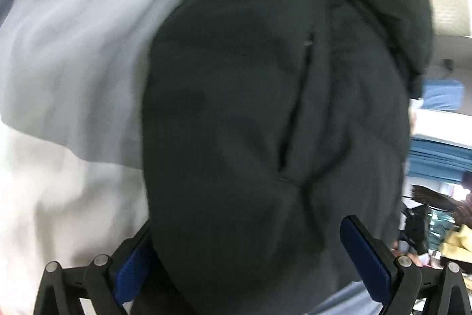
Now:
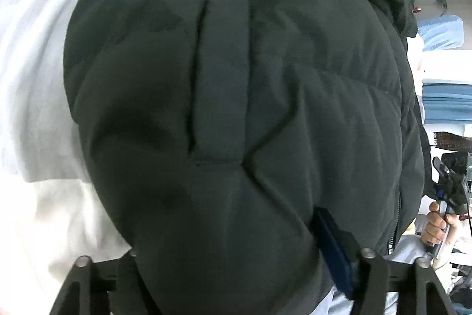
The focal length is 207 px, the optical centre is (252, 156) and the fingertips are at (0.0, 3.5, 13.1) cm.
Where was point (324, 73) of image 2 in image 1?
[366, 131]
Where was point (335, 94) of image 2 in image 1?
[369, 149]
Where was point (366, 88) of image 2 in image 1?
[386, 147]
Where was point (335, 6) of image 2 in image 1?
[380, 76]
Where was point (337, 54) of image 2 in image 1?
[376, 117]
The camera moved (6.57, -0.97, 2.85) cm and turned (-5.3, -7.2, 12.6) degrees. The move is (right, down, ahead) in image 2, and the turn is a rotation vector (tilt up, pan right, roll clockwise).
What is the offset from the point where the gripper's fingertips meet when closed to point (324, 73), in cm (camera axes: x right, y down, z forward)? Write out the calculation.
Same point in image 1: (366, 131)
Lens distortion: too large to triangulate
Depth ≈ 11.1 cm
Right of the camera ≈ 4.3 cm
Down from the camera ≈ -5.0 cm
From the fingertips = (right, down, depth) − fingertips = (4.3, -5.0, 11.1) − (0.0, 3.5, 13.1) = (4.3, -8.5, -2.0) cm
Would the fingertips close on that exact spot? no
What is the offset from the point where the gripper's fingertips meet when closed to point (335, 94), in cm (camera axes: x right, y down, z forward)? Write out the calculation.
Same point in image 1: (369, 149)
Lens distortion: too large to triangulate
Depth ≈ 11.3 cm
Right of the camera ≈ 4.9 cm
Down from the camera ≈ -3.7 cm
From the fingertips = (right, down, depth) − fingertips = (4.9, -3.7, 11.3) − (0.0, 3.5, 13.1) = (4.9, -7.2, -1.8) cm
Would the fingertips close on that exact spot? no
